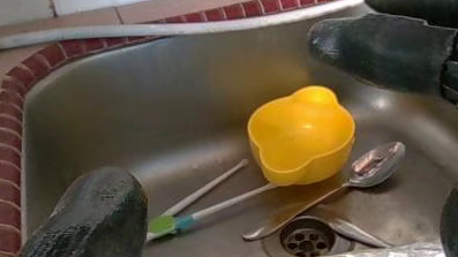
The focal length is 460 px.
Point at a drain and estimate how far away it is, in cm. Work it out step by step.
Position in the image: (307, 237)
Edges: (264, 245), (334, 231)
Span in the image = √((334 - 264)² + (245 - 231)²) = 71 px
Physical span ≈ 6.8 cm
Distance = focal length × physical span / span in the image = 460 × 6.8 / 71 = 44.1 cm
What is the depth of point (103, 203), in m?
0.08
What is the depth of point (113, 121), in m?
0.44
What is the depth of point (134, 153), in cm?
46.8
